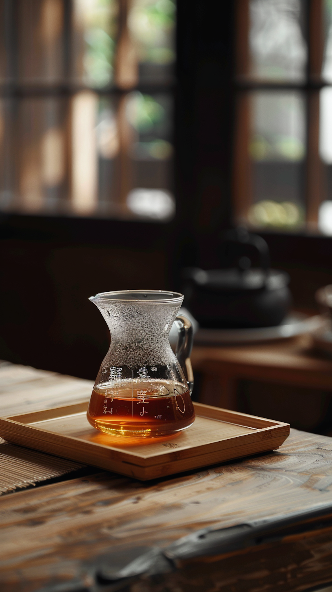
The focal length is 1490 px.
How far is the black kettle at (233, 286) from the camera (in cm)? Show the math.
Edge pixels: (182, 276), (288, 277)
Real span ≈ 14.9 cm
Apparent span = √((288 - 182)² + (277 - 276)²) = 106 px
Distance from the camera = focal length × real span / apparent span = 1490 × 14.9 / 106 = 209.4 cm
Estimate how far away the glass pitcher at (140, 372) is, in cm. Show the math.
Edge pixels: (138, 289), (138, 437)
Real span ≈ 11.6 cm
Apparent span = 437 - 289 = 148 px
Distance from the camera = focal length × real span / apparent span = 1490 × 11.6 / 148 = 116.8 cm
